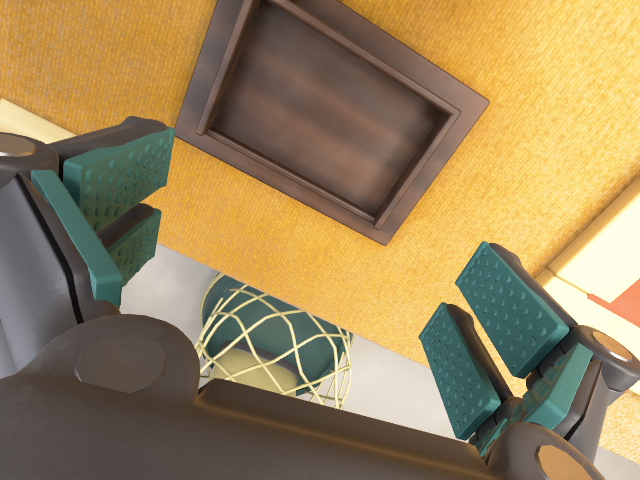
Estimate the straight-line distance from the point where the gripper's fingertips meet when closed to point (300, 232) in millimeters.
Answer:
273

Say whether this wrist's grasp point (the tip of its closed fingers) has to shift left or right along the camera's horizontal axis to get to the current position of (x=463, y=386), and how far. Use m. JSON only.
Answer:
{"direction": "right", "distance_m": 0.049}

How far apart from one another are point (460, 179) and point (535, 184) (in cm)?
8.0

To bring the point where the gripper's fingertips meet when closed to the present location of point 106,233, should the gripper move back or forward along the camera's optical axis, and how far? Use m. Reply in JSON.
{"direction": "back", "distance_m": 0.029}

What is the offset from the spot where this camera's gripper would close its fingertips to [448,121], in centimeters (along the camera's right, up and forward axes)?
(11.7, 10.9, 18.0)

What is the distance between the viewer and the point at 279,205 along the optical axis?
0.387 meters

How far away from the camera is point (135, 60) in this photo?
1.072ft

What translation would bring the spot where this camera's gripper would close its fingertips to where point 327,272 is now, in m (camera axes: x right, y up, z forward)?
(0.011, -0.037, 0.295)

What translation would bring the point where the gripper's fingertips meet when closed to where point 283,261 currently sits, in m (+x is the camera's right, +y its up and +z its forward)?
(-0.043, -0.023, 0.291)

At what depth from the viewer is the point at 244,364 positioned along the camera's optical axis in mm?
1119

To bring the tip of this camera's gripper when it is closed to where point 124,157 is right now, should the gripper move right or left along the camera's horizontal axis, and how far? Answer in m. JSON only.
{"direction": "left", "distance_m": 0.046}

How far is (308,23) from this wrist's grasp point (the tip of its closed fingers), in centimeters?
23.4

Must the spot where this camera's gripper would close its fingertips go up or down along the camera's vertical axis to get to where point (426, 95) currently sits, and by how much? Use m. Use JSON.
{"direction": "up", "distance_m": 0.129}

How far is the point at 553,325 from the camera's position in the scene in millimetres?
88

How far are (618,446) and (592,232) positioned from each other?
42.3cm

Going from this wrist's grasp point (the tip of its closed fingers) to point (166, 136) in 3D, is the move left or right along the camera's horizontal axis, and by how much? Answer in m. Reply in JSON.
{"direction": "left", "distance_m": 0.045}

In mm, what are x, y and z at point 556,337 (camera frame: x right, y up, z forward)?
(61, -25, 88)

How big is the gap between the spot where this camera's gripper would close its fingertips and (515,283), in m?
0.067

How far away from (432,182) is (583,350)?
12.13 inches

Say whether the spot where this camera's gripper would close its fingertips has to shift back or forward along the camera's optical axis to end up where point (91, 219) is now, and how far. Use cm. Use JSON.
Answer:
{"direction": "back", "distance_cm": 4.9}
